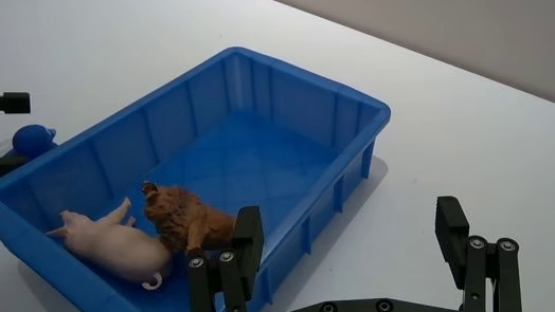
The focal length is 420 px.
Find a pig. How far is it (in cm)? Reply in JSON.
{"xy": [111, 243], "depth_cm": 27.8}
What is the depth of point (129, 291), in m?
0.285
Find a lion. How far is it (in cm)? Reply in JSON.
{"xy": [185, 218], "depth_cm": 27.5}
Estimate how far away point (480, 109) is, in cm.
48.7
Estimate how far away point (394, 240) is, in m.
0.338
